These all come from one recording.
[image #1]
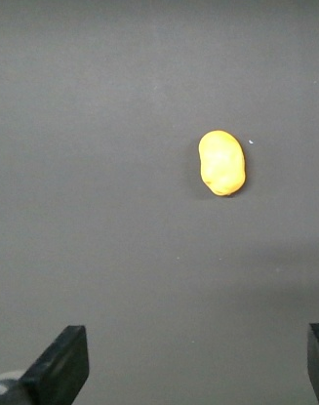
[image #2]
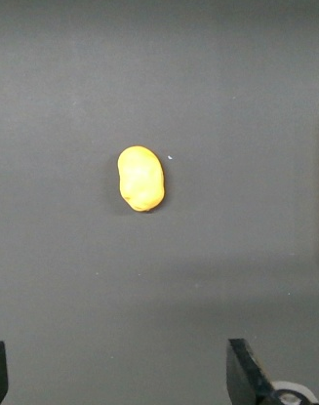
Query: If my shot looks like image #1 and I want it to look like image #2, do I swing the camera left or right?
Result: right
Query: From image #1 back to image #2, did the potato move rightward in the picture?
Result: no
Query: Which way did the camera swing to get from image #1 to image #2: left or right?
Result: right
